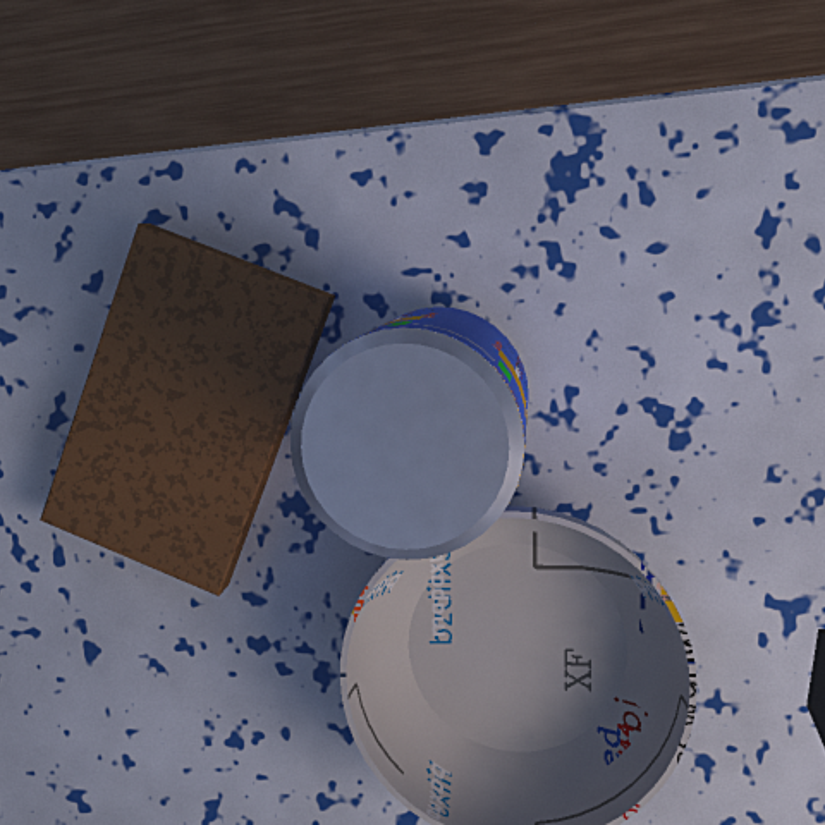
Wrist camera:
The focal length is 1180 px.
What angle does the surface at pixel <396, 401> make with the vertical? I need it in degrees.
90
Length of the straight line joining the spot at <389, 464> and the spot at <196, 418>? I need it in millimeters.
136
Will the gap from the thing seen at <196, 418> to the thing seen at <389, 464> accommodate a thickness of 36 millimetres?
no
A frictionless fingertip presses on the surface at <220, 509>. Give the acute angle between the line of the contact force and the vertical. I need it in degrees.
0
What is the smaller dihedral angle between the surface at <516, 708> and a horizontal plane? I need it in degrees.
0
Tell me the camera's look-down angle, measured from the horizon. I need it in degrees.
80
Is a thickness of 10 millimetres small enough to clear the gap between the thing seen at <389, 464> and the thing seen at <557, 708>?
no
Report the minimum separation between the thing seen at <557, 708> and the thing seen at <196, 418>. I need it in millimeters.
54
